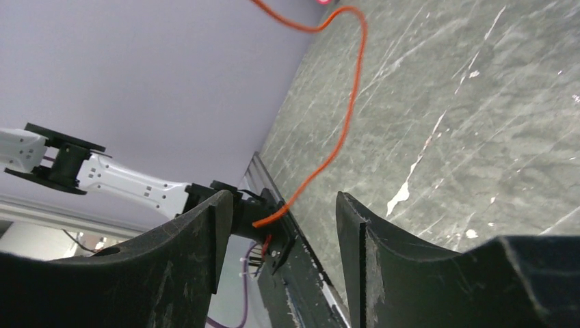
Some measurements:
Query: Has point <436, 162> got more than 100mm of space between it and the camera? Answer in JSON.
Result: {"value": true}
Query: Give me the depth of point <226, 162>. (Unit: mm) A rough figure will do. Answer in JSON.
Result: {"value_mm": 781}
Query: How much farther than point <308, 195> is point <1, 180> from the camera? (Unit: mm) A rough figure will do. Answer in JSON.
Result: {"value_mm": 203}
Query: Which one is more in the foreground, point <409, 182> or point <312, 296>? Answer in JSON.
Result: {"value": "point <409, 182>"}
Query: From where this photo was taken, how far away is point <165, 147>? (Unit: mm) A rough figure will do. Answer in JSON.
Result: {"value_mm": 725}
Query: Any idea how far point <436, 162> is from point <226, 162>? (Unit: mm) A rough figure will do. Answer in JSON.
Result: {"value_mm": 600}
